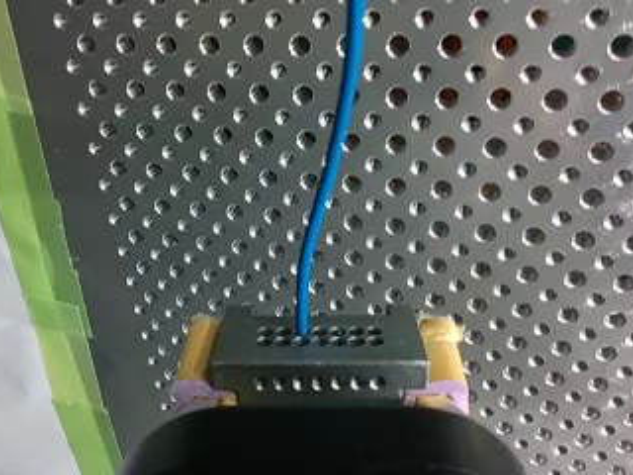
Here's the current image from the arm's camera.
Question: Please tell me the depth of pixel 489,84 as seen from the camera. Report lengths in centimetres. Leave out the unit.
Answer: 23.5

Question: Where along the depth axis is pixel 2,367, counting from the camera, in centimetres? Leave out the unit.
Answer: 42.0

Question: What's the camera's distance to pixel 151,248, in centimetres? Leave out the unit.
Answer: 32.4

Question: Depth estimate for pixel 165,222, please. Report lengths in centimetres. Leave out the unit.
Answer: 31.1

Question: Is pixel 54,305 less than 50 cm out from the lens? (yes/no)
Answer: yes

Question: How far away from the viewer does pixel 568,123 sit, in centimetres? Leave out the unit.
Answer: 23.5

Question: how far away is pixel 2,367 from pixel 568,123
Report lengths in centimetres. Leave out the unit.
Answer: 39.4

